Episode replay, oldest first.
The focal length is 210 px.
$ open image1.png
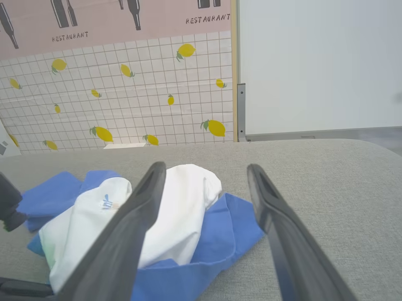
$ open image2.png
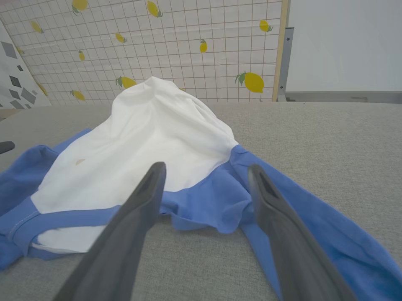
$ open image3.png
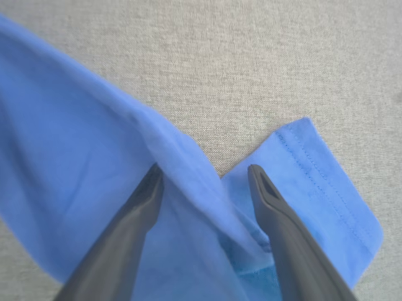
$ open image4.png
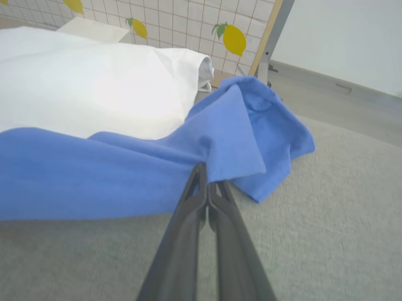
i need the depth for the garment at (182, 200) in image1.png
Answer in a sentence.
Along the camera's viewing axis, the garment at (182, 200) in image1.png is 24.9 cm out.
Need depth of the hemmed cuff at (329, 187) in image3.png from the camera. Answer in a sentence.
The camera is separated from the hemmed cuff at (329, 187) in image3.png by 13.0 cm.
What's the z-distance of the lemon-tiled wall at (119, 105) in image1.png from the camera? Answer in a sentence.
The distance between the lens and the lemon-tiled wall at (119, 105) in image1.png is 99.8 cm.
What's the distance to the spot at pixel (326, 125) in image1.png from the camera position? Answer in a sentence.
The camera's distance to the spot at pixel (326, 125) in image1.png comes out to 114.9 cm.
